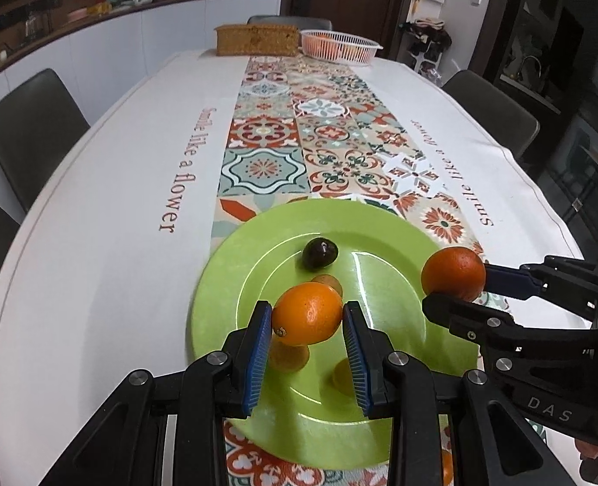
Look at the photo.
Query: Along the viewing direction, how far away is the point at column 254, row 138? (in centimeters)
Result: 34.6
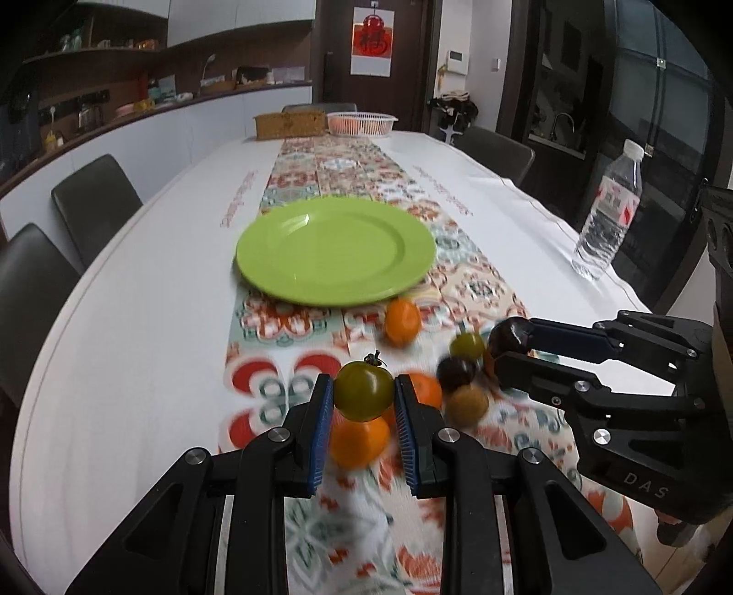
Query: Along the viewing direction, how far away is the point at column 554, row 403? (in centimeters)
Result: 9.9
